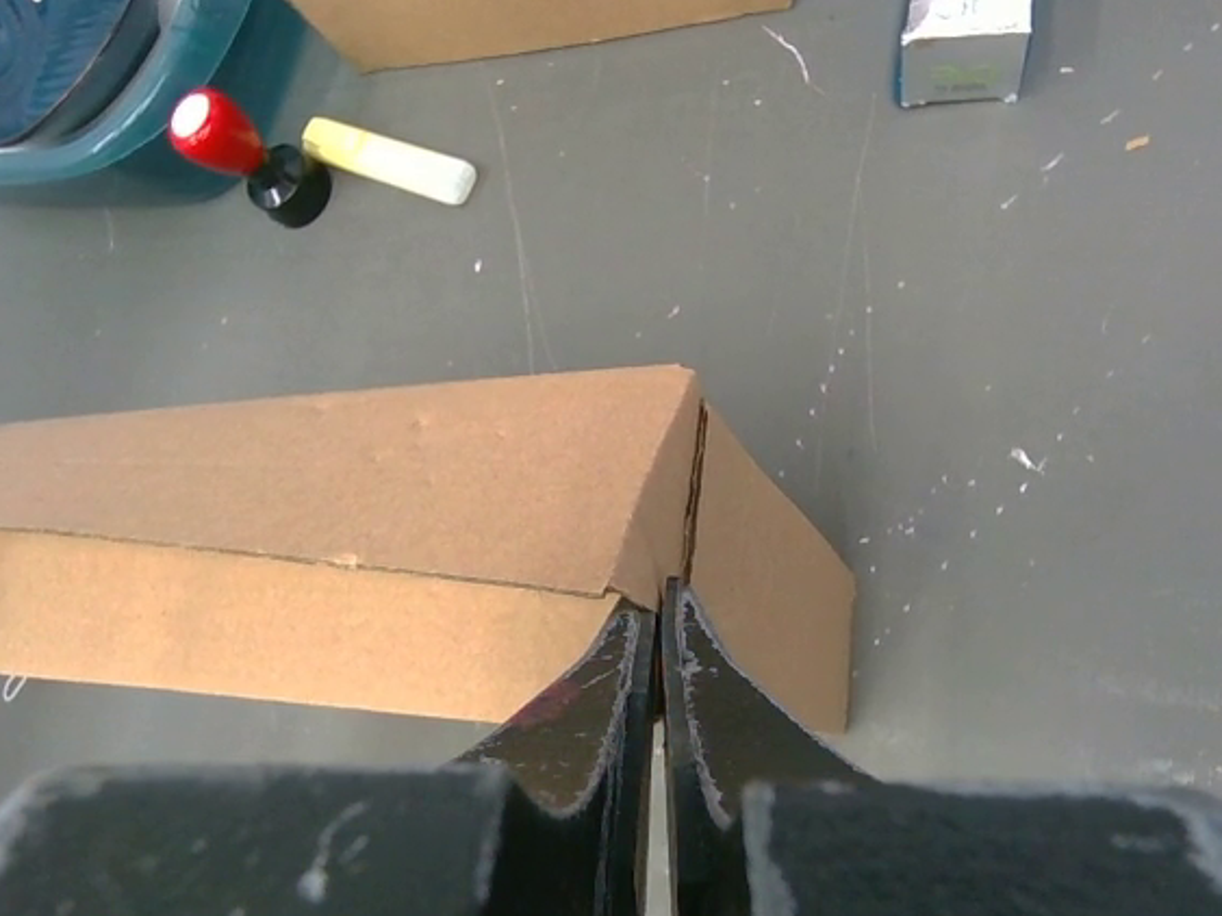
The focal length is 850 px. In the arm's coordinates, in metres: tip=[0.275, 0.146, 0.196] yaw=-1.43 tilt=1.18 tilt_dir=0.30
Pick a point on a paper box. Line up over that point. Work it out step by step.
Paper box: at (396, 11)
Where the gripper would land: (662, 602)
Offset right in the picture ≈ -0.203 m
Offset up in the picture ≈ 0.333 m
Picture right, in the arm's axes = (cos(yaw), sin(yaw)) = (cos(-1.43), sin(-1.43)) = (0.140, -0.990)
Picture up, in the arm's axes = (-sin(yaw), cos(yaw)) = (0.990, 0.140)
Move = offset right × picture right + offset up × picture up = -0.203 × (0.140, -0.990) + 0.333 × (0.990, 0.140) = (0.301, 0.248) m
New position = tip + move = (0.275, 0.146) + (0.301, 0.248) = (0.576, 0.394) m
Distance to move = √(0.301² + 0.248²) = 0.390 m
Lined up before moving (within 0.02 m)? 0.390 ≥ 0.02, so no
